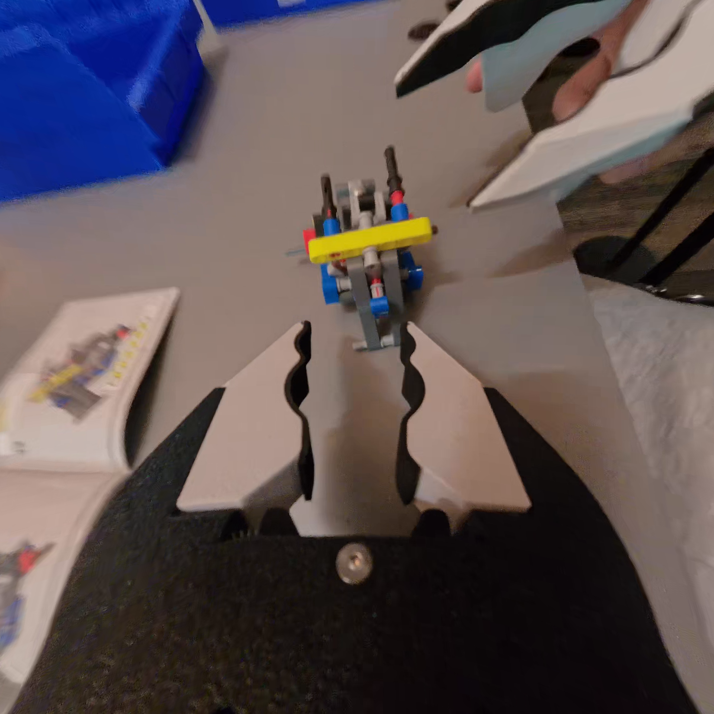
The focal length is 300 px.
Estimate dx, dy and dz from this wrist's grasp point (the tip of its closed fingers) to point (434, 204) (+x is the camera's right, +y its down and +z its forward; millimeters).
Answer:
(55, -94, 60)

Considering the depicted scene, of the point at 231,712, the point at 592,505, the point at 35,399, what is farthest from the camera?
the point at 35,399

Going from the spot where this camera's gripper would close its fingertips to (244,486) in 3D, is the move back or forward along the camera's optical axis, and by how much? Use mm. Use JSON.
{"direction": "back", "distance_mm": 87}

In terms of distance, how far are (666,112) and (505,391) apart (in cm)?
11.4

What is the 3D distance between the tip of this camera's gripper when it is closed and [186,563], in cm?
11.6

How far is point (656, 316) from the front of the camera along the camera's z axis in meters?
0.215

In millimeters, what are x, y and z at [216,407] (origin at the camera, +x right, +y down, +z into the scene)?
(-40, 15, 86)

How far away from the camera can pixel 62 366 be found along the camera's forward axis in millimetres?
205

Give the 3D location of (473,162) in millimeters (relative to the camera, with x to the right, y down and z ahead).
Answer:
(86, -143, 220)

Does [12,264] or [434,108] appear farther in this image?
[12,264]

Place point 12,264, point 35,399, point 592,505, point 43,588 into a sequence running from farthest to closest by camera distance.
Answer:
point 12,264, point 35,399, point 43,588, point 592,505

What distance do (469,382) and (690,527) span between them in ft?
0.533

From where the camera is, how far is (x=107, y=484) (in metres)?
0.170

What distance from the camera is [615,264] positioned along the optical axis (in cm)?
91.3

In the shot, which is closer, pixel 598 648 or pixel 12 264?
pixel 598 648

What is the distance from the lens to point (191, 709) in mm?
37

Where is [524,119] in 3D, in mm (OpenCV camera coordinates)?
(127, -180, 227)

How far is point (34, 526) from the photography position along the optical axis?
0.159 metres

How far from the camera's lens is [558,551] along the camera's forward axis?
5.5 cm

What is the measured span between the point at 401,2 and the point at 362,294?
15.93 inches

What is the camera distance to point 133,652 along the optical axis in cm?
4.1

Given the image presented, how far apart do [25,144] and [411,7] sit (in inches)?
15.71

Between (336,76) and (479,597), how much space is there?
404 millimetres

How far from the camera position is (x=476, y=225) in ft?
0.651

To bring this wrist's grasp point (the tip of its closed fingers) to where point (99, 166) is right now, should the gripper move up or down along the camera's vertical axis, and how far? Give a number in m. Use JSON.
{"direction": "up", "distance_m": 0.166}

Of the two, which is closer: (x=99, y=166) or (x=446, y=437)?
(x=446, y=437)

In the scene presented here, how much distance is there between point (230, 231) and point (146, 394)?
13.8 cm
